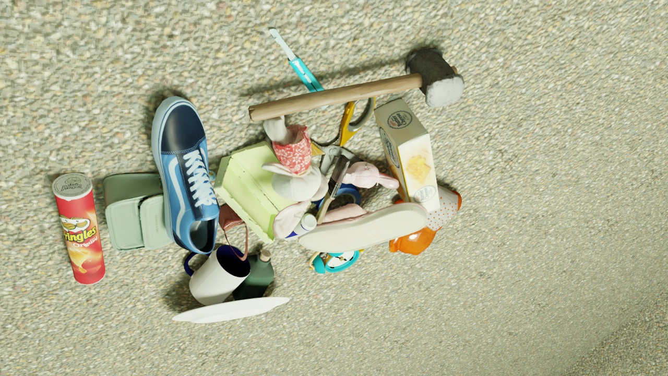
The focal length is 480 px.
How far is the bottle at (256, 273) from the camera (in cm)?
98.5
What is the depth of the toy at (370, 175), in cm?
87.7
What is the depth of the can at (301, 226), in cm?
91.6
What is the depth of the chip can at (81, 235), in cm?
76.5
